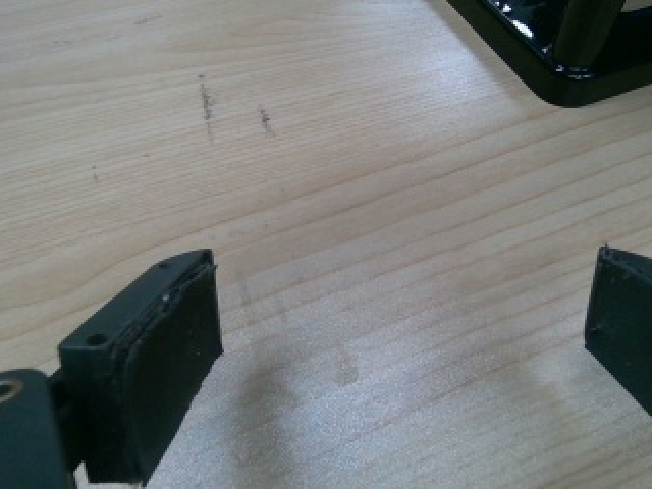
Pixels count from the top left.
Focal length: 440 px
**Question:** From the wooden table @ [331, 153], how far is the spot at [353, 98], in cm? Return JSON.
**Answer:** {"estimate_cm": 3.1}

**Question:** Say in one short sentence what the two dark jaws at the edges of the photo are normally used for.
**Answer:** They are used for gripping and holding objects.

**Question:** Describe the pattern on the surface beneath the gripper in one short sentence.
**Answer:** It has a light wood grain pattern with thin, slightly darker lines.

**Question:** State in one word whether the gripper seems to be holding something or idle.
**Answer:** Idle

